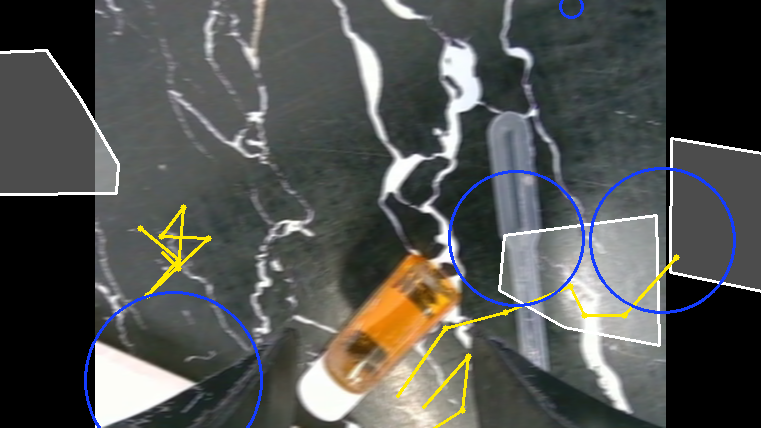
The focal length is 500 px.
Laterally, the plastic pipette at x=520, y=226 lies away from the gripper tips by 4.3 centimeters to the right.
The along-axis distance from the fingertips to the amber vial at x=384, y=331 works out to 1.1 centimeters.
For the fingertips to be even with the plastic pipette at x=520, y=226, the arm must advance 3.3 centimeters.
